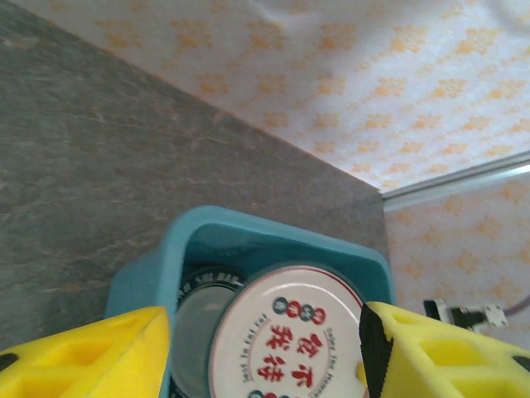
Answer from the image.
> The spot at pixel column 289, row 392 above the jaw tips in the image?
no
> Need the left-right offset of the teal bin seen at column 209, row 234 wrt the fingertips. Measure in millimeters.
51 millimeters left
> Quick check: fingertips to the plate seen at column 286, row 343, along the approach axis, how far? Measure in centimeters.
15.2 centimeters
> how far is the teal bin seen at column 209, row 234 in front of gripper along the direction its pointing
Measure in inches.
7.2 inches
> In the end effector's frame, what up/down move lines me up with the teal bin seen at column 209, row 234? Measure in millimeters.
85 millimeters down
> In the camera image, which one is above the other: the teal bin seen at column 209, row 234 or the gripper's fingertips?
the teal bin seen at column 209, row 234
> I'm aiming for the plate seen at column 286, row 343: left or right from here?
right
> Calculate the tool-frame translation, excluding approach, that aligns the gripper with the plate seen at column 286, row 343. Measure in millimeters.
21 millimeters right, then 188 millimeters down
